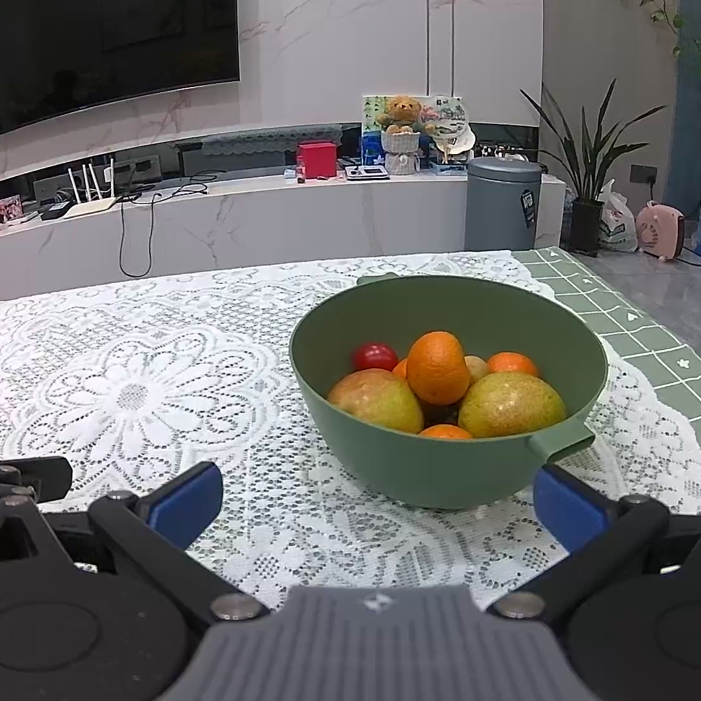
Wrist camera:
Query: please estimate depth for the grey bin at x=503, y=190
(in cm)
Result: 142.7 cm
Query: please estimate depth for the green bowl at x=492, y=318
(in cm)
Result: 37.5 cm
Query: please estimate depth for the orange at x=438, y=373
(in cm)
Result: 29.1 cm
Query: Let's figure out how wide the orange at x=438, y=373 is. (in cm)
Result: 3.8 cm
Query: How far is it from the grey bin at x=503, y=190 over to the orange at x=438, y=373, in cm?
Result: 129.8 cm
